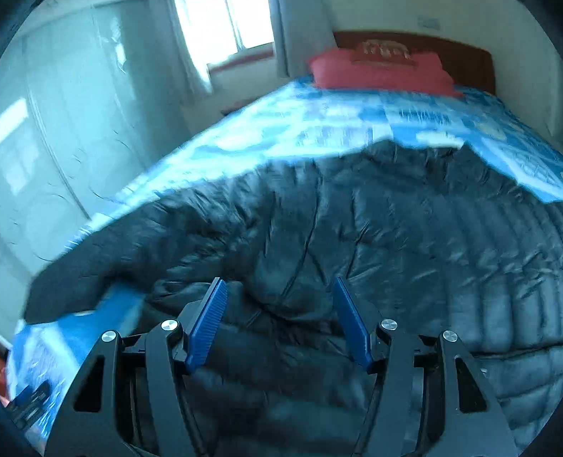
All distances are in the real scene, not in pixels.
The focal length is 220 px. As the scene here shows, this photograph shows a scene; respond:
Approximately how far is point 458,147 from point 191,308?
49.4 centimetres

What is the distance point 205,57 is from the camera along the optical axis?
4.981ft

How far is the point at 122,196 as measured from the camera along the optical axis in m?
0.429

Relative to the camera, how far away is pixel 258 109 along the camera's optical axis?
784mm

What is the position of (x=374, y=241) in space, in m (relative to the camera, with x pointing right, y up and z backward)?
(0.091, -0.013, -0.200)

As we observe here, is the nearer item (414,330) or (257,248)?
(414,330)

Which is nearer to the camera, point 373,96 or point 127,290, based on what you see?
point 127,290

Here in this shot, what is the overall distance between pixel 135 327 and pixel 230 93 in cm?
194.2

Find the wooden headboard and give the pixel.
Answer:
(469, 65)

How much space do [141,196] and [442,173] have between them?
554 millimetres

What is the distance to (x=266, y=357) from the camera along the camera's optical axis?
0.463 ft

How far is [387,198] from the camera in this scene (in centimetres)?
23.9

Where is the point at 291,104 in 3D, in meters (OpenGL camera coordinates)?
(0.037, 0.468, -0.733)

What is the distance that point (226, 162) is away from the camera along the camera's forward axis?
0.414 m

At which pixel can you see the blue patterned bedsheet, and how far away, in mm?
[316,122], 505 mm

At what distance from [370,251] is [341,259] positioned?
29 millimetres

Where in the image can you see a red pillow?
(380, 72)

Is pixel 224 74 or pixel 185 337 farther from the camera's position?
pixel 224 74

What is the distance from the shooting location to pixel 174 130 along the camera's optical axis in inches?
77.37

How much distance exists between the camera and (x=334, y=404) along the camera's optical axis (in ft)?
0.347
